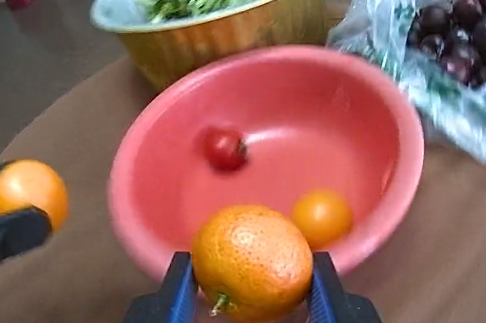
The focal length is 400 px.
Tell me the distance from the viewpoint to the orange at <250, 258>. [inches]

I'd estimate 4.0 in.

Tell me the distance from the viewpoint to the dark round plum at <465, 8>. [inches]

I'd estimate 11.3 in.

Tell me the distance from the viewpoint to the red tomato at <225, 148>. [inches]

I'd estimate 11.3 in.

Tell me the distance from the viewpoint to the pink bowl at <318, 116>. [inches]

I'd estimate 11.7 in.

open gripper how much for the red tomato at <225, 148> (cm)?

That'd be about 3.1 cm.

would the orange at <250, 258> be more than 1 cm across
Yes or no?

Yes

